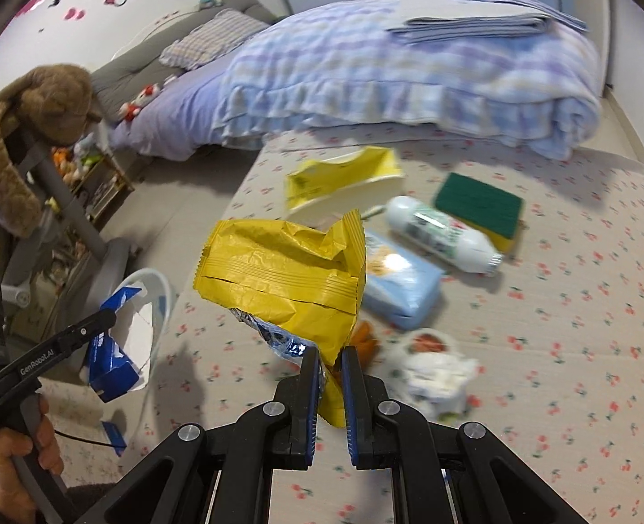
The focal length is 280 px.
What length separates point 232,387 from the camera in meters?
0.233

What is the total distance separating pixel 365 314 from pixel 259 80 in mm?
440

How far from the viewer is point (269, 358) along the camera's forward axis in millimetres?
239

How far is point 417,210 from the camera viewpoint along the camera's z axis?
238mm

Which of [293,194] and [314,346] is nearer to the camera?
[314,346]

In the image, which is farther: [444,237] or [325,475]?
[444,237]

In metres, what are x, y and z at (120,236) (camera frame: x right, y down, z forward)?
(-1.031, -0.155, 1.145)

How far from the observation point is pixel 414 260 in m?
0.212

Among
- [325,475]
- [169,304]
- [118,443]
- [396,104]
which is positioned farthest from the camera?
[118,443]

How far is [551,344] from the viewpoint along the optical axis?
6.57 inches

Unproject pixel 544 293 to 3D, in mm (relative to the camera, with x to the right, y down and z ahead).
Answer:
(203, 24, 191)

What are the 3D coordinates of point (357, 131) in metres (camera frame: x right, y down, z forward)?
(0.051, -0.195, 0.376)

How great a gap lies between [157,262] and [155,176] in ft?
2.574

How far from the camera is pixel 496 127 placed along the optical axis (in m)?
0.259

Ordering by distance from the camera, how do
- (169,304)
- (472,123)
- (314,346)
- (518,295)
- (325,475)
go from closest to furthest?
(314,346) < (325,475) < (518,295) < (472,123) < (169,304)

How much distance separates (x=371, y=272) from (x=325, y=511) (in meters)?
0.200

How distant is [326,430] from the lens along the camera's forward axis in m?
0.191

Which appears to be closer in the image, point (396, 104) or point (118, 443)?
point (396, 104)

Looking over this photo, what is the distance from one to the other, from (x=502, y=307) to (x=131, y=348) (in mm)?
324

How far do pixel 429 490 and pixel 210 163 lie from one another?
134.5cm

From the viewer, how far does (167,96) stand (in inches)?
33.53

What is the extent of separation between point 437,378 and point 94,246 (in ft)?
3.846

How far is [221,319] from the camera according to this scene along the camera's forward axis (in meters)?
0.279
